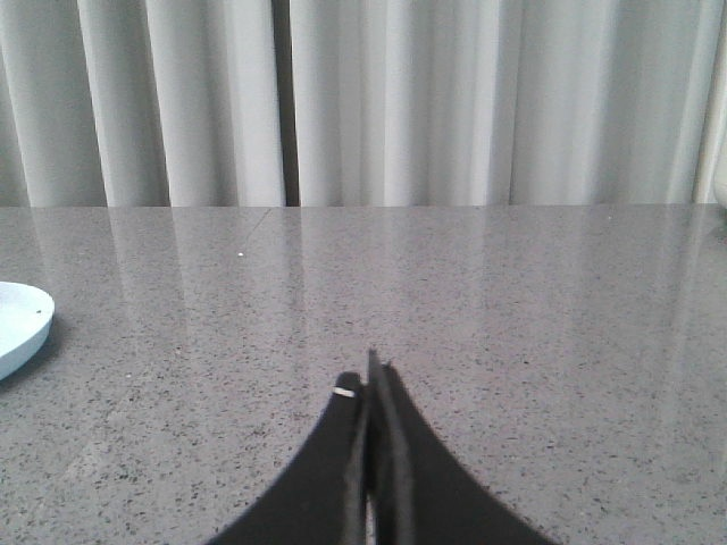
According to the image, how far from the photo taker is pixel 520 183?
2.471 feet

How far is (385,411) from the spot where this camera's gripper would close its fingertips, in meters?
0.03

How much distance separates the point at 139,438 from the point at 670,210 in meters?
0.68

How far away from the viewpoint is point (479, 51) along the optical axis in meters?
0.68

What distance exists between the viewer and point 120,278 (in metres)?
0.50

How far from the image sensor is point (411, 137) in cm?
71.0

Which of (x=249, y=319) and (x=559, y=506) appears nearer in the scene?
(x=559, y=506)

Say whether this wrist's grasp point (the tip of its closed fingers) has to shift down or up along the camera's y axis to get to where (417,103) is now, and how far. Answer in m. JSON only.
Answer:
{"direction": "up", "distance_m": 0.226}

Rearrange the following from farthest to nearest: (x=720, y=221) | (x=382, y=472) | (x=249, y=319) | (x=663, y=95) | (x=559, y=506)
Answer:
(x=663, y=95) → (x=720, y=221) → (x=249, y=319) → (x=559, y=506) → (x=382, y=472)

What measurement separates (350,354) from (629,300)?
0.23 meters

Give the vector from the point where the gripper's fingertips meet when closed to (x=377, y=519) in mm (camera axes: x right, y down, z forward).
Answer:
(0, 10, -26)

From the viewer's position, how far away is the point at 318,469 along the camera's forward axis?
77 mm

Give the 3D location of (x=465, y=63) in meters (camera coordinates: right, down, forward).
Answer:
(0.129, -0.242, 0.692)

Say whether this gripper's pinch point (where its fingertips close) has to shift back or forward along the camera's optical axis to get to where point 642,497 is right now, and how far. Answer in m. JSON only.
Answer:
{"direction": "forward", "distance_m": 0.124}

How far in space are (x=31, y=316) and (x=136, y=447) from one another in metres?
0.19

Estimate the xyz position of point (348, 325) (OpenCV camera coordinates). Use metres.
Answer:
(-0.009, 0.048, 0.404)

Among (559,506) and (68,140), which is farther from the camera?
(68,140)

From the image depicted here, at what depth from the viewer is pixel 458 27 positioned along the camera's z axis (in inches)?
26.86

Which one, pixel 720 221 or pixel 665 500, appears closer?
pixel 665 500

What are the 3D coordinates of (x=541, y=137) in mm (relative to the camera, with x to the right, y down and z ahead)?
(235, -157, 728)

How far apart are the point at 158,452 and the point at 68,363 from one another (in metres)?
0.12

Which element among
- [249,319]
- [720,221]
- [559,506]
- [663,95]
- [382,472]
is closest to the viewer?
[382,472]

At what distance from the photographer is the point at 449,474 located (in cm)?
7.6

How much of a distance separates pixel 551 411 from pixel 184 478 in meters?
0.19

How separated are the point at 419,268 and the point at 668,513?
0.31 metres

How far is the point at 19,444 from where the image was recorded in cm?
28.0

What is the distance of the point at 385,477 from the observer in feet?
0.26
